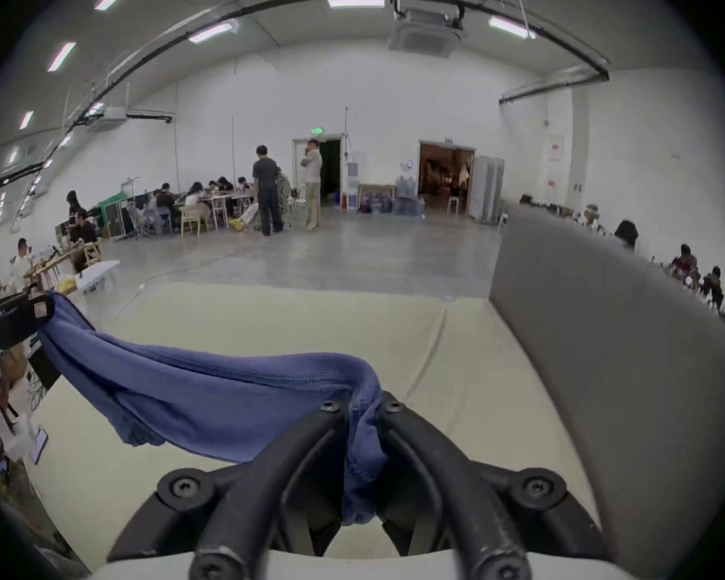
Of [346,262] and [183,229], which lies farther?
[183,229]

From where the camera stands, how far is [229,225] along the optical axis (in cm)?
476.2

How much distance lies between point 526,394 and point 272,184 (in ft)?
14.07

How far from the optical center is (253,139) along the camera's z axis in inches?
219.08

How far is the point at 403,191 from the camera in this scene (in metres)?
5.87

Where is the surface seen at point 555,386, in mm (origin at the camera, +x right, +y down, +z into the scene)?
(601, 301, 538)

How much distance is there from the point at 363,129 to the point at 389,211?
8.046 ft

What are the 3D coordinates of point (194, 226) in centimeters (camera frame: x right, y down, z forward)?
(-400.4, -150.9, 462.7)

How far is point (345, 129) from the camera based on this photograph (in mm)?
5491

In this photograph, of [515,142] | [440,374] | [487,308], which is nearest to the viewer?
[440,374]

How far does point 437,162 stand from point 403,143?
4.406 ft

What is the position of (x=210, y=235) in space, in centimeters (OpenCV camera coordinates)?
(-315.9, -113.1, 421.1)

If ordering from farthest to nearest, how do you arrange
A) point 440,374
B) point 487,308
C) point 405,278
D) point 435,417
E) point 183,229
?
point 183,229
point 405,278
point 487,308
point 440,374
point 435,417

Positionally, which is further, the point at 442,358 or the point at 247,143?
the point at 247,143

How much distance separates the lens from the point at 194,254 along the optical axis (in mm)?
3219

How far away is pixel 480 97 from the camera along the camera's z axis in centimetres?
468.2

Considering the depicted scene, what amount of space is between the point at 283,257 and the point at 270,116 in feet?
17.28

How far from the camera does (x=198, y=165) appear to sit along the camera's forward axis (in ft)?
19.13

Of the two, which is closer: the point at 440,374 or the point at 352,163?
the point at 440,374

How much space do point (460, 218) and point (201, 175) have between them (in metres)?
8.20

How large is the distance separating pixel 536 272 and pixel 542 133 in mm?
8017

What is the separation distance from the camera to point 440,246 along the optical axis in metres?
3.65

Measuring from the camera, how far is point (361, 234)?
410.6 cm
